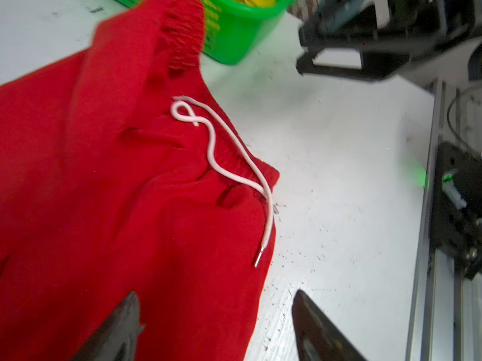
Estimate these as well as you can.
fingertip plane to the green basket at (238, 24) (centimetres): 28.6
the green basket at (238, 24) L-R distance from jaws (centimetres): right: 3.7
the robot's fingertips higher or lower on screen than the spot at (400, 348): higher
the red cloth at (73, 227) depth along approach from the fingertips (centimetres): 7.7
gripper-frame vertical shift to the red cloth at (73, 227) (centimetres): down: 2.4
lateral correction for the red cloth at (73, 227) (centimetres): left: 10.9
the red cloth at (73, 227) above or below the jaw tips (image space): above
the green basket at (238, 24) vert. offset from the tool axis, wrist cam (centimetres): up: 12.3
